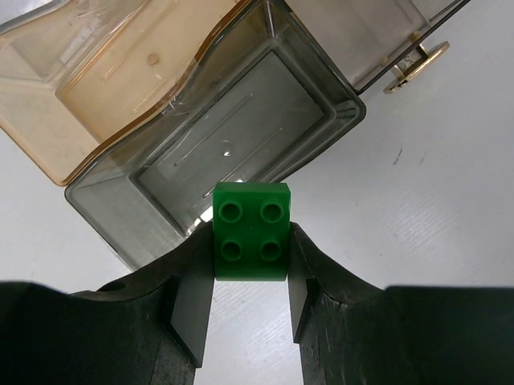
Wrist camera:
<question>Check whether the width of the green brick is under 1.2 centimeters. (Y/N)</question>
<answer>N</answer>
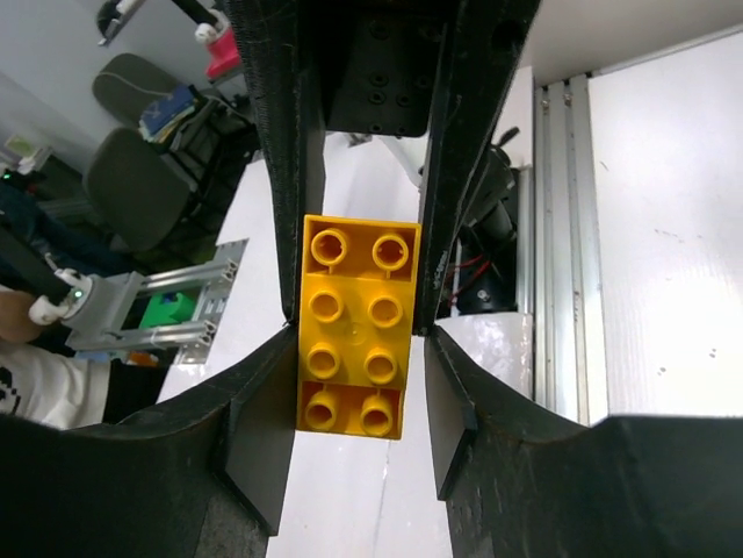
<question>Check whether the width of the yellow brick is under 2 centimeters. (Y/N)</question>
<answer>N</answer>
